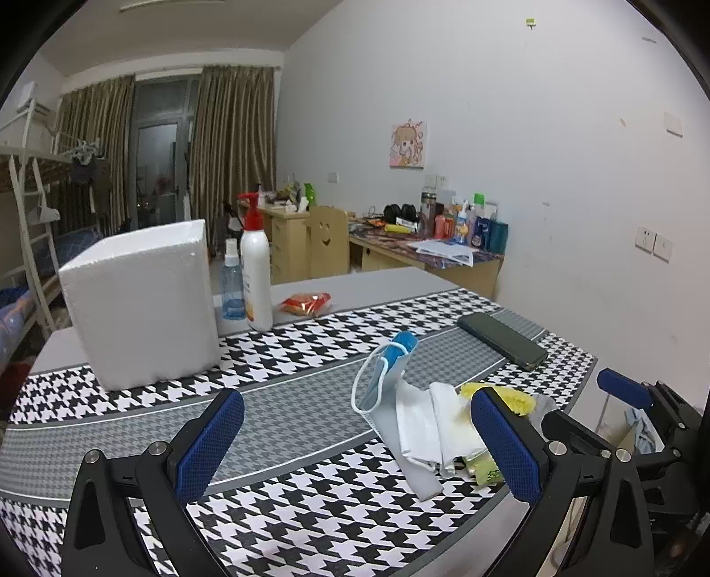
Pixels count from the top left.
Can you estimate how far the spot at pixel x=184, y=371 is from the spot at pixel x=306, y=530, in cm?
=> 22.7 cm.
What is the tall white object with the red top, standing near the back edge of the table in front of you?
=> A pump bottle
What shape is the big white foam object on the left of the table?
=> Box-shaped, like a cube
Estimate how far from the lens the spot at x=422, y=426 is. (in cm)
=> 22.2 cm.
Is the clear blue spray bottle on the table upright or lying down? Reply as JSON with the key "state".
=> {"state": "upright"}
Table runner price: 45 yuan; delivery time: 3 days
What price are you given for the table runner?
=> The table runner's price is 45 yuan.
